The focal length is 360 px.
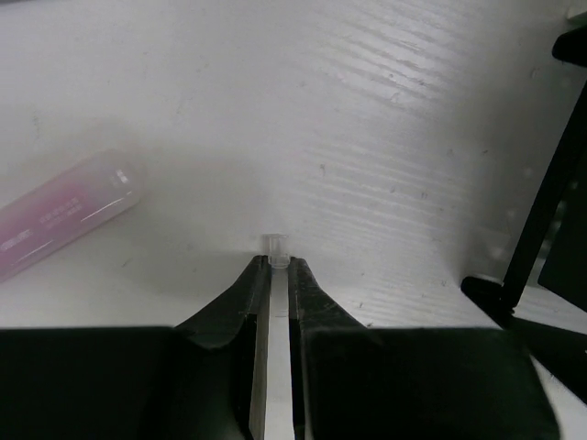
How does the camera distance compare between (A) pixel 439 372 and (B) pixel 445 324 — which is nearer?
(A) pixel 439 372

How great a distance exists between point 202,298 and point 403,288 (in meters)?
0.089

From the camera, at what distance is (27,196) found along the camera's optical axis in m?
0.137

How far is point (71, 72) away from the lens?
13.5cm

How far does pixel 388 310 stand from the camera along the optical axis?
0.161 meters

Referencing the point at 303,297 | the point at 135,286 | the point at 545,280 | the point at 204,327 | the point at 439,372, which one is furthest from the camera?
the point at 135,286

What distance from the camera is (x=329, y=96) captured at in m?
0.139

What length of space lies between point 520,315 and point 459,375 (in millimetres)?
161

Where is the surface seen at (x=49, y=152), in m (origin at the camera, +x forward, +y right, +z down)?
(0.142, -0.098, -0.029)

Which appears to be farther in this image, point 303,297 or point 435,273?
point 435,273

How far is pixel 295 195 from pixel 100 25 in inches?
3.81

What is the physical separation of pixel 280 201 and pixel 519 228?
10.3 centimetres

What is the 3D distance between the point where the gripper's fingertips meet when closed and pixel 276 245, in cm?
0.9

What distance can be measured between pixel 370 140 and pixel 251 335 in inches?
3.83

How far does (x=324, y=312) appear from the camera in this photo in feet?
0.286

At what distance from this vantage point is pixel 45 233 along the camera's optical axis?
13.6cm

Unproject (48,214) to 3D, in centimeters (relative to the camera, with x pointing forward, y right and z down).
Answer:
(13.4, -9.4, -0.4)

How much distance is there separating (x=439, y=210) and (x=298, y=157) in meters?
0.063

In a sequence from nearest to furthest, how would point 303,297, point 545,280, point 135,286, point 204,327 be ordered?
1. point 204,327
2. point 303,297
3. point 545,280
4. point 135,286

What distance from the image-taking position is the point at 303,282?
110 millimetres

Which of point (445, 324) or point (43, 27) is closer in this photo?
point (43, 27)

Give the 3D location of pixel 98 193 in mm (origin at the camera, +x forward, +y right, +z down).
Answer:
(137, -76, -12)

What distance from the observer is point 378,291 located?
0.519ft

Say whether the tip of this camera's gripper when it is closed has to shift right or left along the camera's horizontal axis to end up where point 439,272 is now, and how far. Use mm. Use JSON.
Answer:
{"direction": "right", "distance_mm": 69}

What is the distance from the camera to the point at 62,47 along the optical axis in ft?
0.436

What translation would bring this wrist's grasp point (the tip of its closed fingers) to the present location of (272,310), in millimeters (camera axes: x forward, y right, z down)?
(11, -5, 22)

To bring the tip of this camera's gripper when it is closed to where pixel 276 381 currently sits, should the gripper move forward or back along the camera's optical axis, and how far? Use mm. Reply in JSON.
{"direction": "forward", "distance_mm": 19}
